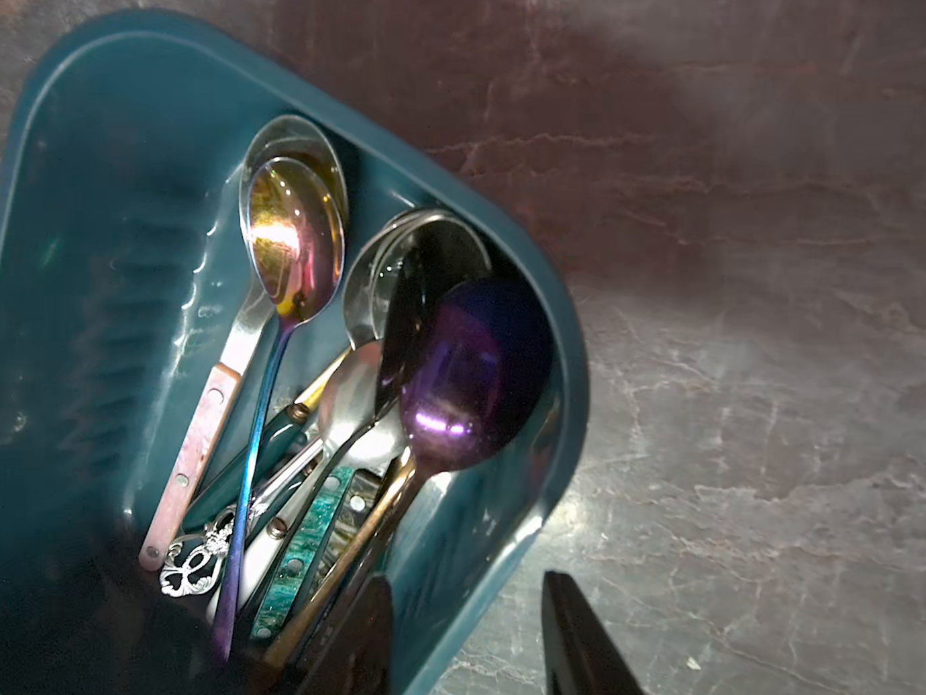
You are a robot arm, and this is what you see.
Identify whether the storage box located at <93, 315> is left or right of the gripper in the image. Left.
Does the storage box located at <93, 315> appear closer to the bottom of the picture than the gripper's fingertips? No.
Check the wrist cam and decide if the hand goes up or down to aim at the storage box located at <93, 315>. Nudge it up.
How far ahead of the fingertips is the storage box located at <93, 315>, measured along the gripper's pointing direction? 84 mm in the pointing direction.
